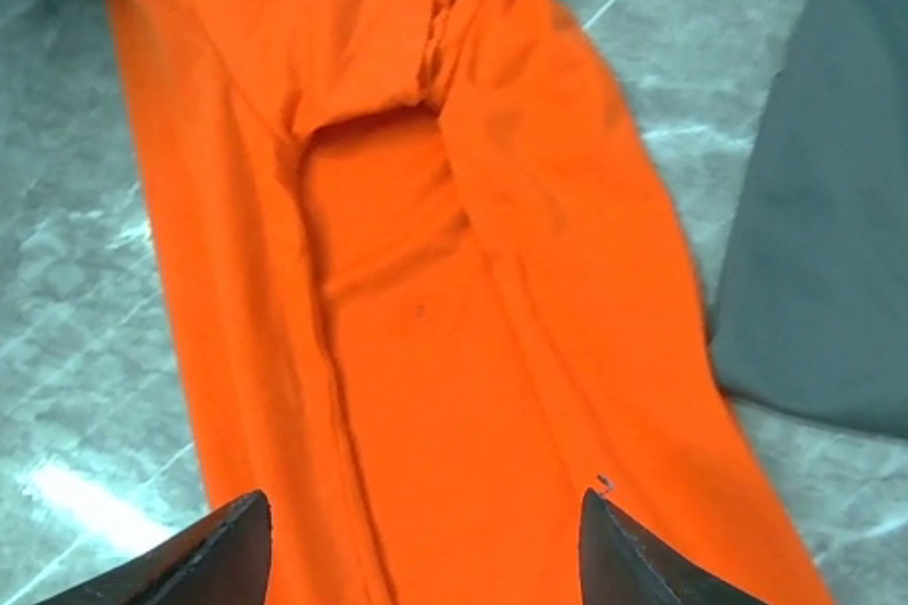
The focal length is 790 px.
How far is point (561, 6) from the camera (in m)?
0.37
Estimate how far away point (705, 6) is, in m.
0.37
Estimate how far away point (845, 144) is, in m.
0.33
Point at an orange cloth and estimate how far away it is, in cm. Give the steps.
Pixel: (436, 312)
Opposite edges: (200, 455), (702, 349)
Span in pixels = √((702 - 200)² + (455 - 349)²) = 513 px
True span ≈ 23.1 cm
Depth = focal length · true span / span in pixels = 790 · 23.1 / 513 = 35.6 cm
